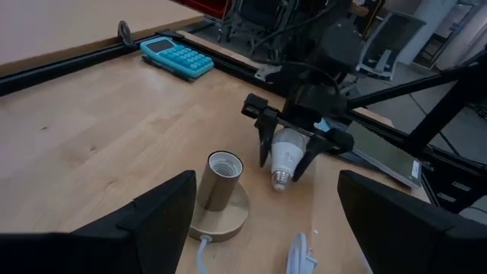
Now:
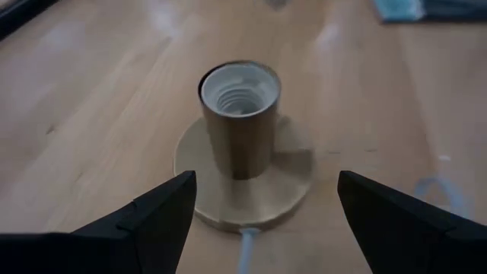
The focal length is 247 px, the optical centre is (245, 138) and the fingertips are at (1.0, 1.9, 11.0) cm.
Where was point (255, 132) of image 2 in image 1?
[225, 185]
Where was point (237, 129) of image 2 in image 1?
[219, 181]
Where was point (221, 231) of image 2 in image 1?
[188, 236]
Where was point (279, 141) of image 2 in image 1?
[233, 196]
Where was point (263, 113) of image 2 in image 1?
[232, 178]
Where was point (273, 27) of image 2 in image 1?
[245, 129]
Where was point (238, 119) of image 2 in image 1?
[220, 177]
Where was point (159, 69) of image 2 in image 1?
[170, 132]
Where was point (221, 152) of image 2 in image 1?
[205, 192]
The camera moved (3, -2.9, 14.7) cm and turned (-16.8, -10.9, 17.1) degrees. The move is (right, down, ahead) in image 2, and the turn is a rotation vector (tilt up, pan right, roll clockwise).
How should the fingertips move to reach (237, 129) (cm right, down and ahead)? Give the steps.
Same point in image 1: (219, 181)
Lens distortion: small
Corrected for the turn = (219, 181) rotated by (16.8, 10.9, -17.1) degrees = (269, 108)
Shift in x = 269 - 237 = 32 px
Pixels from centre = 269 - 245 = 24 px
Depth = (focal length · move right - pixels from centre · move ahead) / shift = (247 · 3 - 24 · 14.7) / 32 = (741 - 352.8) / 32 = 388.2 / 32 = 12.1 cm
Right of the camera = (x - centre x) · depth / focal length = (237 - 245) · 12.1 / 247 = -0.4 cm
Down from the camera = (y - centre y) · depth / focal length = (129 - 138) · 12.1 / 247 = -0.4 cm
Offset = (right, down, depth) - fingertips = (-0.4, -0.4, 12.1) - (1.0, 1.9, 11.0) = (-1.4, -2.3, 1.1) cm
Would closing now pinch that exact spot? no
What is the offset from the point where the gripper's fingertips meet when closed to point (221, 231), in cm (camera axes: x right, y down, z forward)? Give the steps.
Same point in image 1: (188, 236)
Lens distortion: small
Corrected for the turn = (188, 236) rotated by (16.8, 10.9, -17.1) degrees = (256, 163)
Shift in y = 163 - 231 = -68 px
Pixels from centre = 163 - 138 = 25 px
Depth = (focal length · move down - pixels from centre · move ahead) / shift = (247 · (-2.9) - 25 · 14.7) / (-68) = (-716.3 - 367.5) / (-68) = -1083.8 / (-68) = 15.9 cm
Right of the camera = (x - centre x) · depth / focal length = (221 - 245) · 15.9 / 247 = -1.5 cm
Down from the camera = (y - centre y) · depth / focal length = (231 - 138) · 15.9 / 247 = 6.0 cm
Offset = (right, down, depth) - fingertips = (-1.5, 6.0, 15.9) - (1.0, 1.9, 11.0) = (-2.5, 4.1, 4.9) cm
Would closing now pinch that exact spot? no
